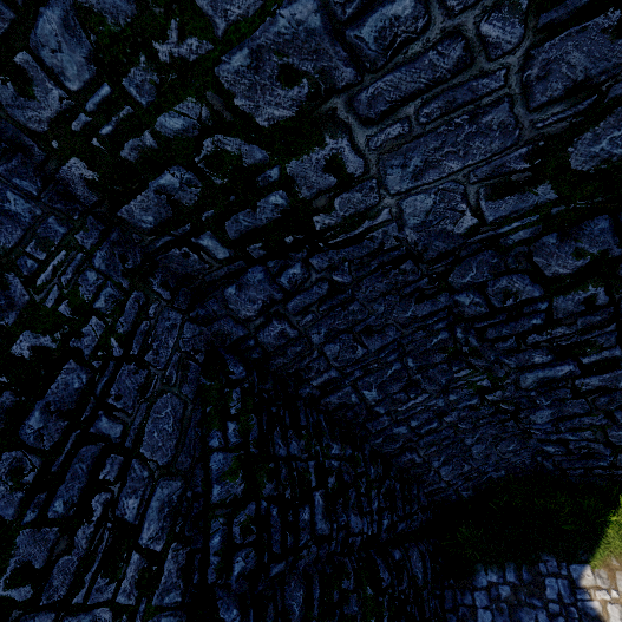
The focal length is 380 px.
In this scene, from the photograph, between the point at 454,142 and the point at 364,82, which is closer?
the point at 364,82

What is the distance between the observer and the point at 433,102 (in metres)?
3.44

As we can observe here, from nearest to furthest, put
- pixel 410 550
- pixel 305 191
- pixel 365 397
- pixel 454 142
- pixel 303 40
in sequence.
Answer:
pixel 303 40
pixel 454 142
pixel 305 191
pixel 365 397
pixel 410 550

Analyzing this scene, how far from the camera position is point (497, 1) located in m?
2.87

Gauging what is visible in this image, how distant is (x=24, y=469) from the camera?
141 inches

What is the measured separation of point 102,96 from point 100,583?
483cm

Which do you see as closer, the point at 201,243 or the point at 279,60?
the point at 279,60

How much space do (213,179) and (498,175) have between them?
307 centimetres

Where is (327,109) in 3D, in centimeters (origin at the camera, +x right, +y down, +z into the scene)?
(16, -187, 362)

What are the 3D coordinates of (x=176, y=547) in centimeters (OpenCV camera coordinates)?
(-163, 288, 452)

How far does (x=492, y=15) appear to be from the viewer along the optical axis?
2.93 meters

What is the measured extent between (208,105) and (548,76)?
3.01 metres

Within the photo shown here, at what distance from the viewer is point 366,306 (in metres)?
5.39

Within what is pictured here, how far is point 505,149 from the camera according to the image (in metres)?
3.67

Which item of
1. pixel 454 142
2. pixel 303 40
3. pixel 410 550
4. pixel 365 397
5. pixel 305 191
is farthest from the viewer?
pixel 410 550

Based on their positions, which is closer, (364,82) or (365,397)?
(364,82)

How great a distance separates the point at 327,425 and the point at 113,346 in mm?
3681

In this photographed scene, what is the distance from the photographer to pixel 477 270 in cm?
476

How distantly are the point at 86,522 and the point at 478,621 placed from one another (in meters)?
7.28

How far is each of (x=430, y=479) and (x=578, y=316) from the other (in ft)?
14.8

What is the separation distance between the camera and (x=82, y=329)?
4.40 m

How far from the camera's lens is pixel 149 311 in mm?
5198

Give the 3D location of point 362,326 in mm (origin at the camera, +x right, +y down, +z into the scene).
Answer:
(782, 242, 5583)
